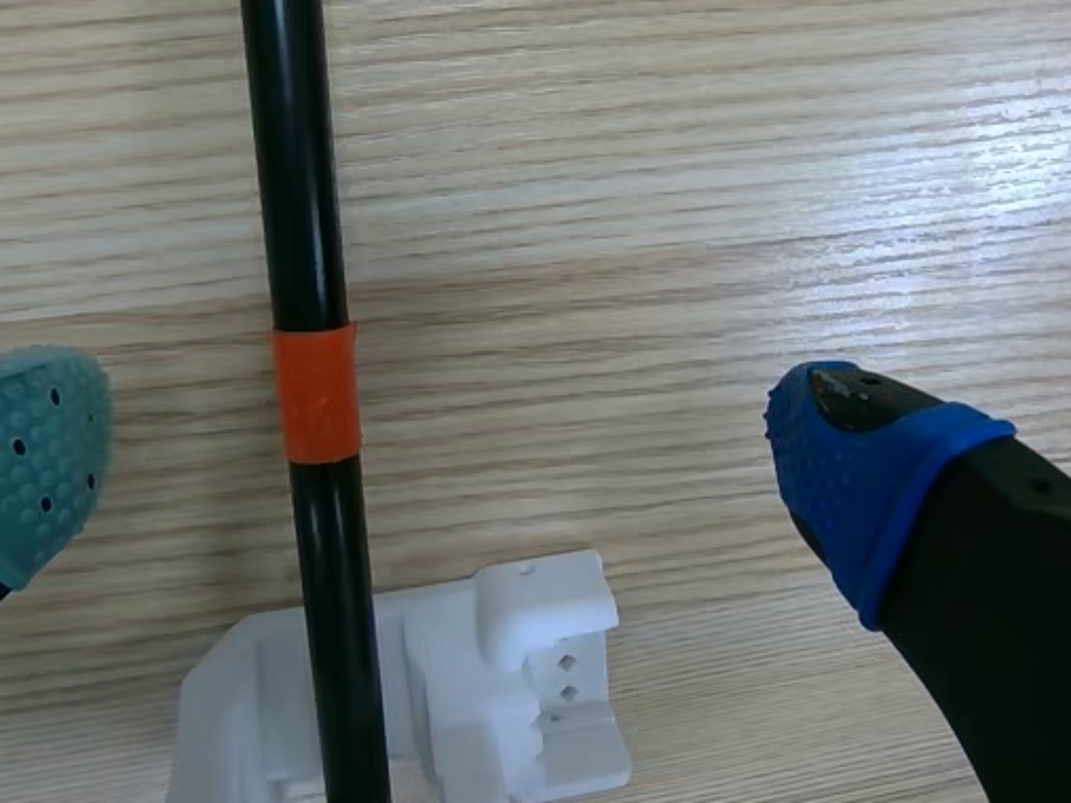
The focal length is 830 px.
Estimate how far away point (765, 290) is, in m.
0.17
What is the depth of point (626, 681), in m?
0.19
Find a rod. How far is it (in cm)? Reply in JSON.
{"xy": [296, 174], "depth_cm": 12.3}
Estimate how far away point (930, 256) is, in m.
0.17
